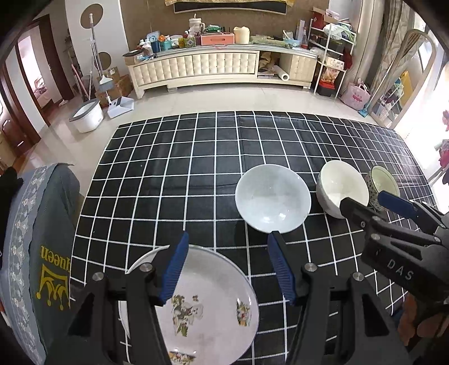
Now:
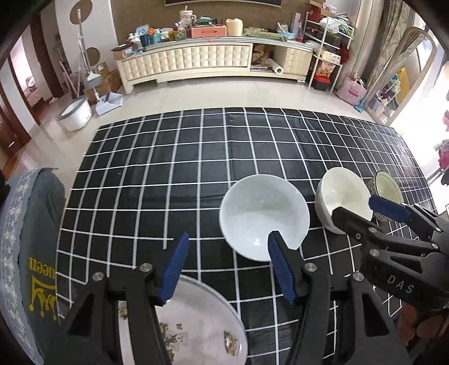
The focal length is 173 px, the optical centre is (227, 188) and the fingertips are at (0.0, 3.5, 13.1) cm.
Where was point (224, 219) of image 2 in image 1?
[238, 203]
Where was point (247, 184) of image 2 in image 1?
[256, 173]
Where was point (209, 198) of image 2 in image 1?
[224, 187]
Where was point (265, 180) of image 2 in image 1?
[272, 169]
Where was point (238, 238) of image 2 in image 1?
[251, 218]
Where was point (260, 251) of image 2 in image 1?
[269, 229]
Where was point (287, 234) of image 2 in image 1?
[292, 214]
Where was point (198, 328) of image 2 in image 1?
[212, 299]
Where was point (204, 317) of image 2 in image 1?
[218, 287]
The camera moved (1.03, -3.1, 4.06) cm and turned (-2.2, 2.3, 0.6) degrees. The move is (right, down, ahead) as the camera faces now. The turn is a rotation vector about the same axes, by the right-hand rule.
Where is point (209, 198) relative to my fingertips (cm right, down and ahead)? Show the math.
Same point in image 1: (224, 187)
Lens distortion: small
Without the rotation = (224, 187) rotated by (2.2, -2.3, -0.6) degrees = (217, 180)
Shift in y = 180 - 198 = -18 px
Pixels from centre = 180 - 188 = -8 px
Depth = (focal length * move down - pixels from centre * move ahead) / shift = (173 * (-3.1) - (-8) * 4.06) / (-18) = (-536.3 - (-32.48)) / (-18) = -503.82 / (-18) = 28.0 cm
Right of the camera = (x - centre x) * depth / focal length = (209 - 227) * 28.0 / 173 = -2.9 cm
Down from the camera = (y - centre y) * depth / focal length = (198 - 188) * 28.0 / 173 = 1.6 cm
From the fingertips = (right, down, depth) - fingertips = (-2.9, 1.6, 28.0) - (0.0, 3.5, 13.1) = (-2.9, -1.9, 14.9) cm
Between the fingers? no
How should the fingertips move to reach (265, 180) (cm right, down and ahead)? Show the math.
Same point in image 1: (272, 169)
Lens distortion: small
Without the rotation = (272, 169) rotated by (2.2, -2.3, -0.6) degrees = (265, 162)
Shift in y = 162 - 180 = -18 px
Pixels from centre = 162 - 188 = -26 px
Depth = (focal length * move down - pixels from centre * move ahead) / shift = (173 * (-3.1) - (-26) * 4.06) / (-18) = (-536.3 - (-105.56)) / (-18) = -430.74 / (-18) = 23.9 cm
Right of the camera ~ 5.4 cm
Down from the camera ~ -1.2 cm
From the fingertips = (right, down, depth) - fingertips = (5.4, -1.2, 23.9) - (0.0, 3.5, 13.1) = (5.4, -4.7, 10.8) cm
Between the fingers? no
